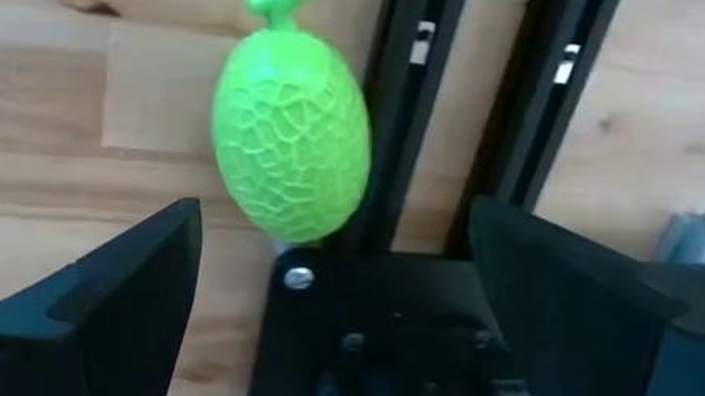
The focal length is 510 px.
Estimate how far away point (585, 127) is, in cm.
21.4
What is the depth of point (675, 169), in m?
0.23
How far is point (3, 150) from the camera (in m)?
0.18
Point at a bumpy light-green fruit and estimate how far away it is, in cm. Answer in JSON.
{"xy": [289, 123], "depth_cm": 13.9}
